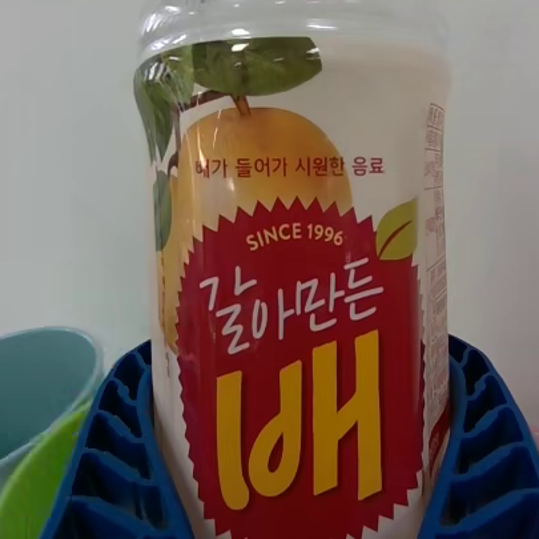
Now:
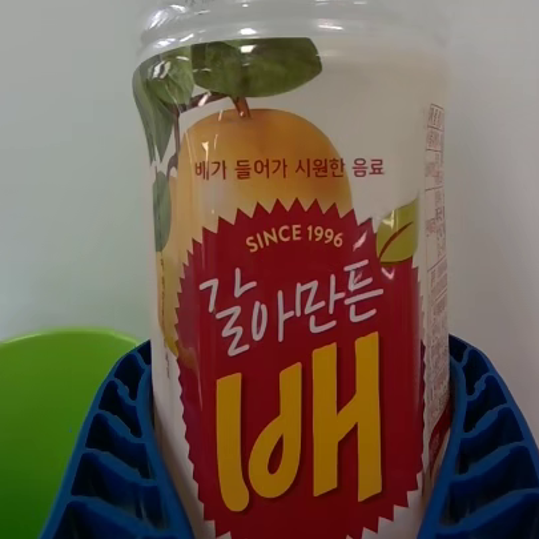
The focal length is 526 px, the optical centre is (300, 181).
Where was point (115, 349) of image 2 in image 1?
hidden
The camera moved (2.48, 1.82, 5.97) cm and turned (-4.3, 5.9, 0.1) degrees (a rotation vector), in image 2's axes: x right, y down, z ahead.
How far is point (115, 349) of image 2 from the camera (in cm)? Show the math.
Match in image 1: hidden, so can't triangulate
Estimated depth: about 28.8 cm
